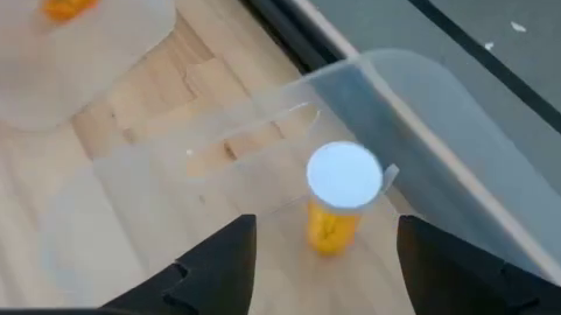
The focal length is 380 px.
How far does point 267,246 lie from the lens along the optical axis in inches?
6.99

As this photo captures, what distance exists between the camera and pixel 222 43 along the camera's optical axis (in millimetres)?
242

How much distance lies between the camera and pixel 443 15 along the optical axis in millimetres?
1371

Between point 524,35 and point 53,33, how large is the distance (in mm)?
1538

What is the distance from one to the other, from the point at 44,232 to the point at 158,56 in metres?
0.12

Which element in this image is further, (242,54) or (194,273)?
(242,54)

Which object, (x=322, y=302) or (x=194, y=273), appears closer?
(x=194, y=273)

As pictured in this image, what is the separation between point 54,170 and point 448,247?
0.640 feet

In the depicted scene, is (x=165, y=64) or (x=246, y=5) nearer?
(x=165, y=64)

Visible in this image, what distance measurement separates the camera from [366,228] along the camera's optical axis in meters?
0.18

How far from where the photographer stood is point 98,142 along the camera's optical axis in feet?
0.68

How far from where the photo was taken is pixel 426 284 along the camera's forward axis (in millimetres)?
86

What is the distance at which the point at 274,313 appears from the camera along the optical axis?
16.3cm

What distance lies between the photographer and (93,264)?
175 millimetres

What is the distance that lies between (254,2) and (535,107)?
1228 millimetres

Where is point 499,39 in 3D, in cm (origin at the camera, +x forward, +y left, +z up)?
(130.5, -77.4, 41.7)

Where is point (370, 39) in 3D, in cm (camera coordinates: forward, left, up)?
(132.7, -31.7, 41.6)
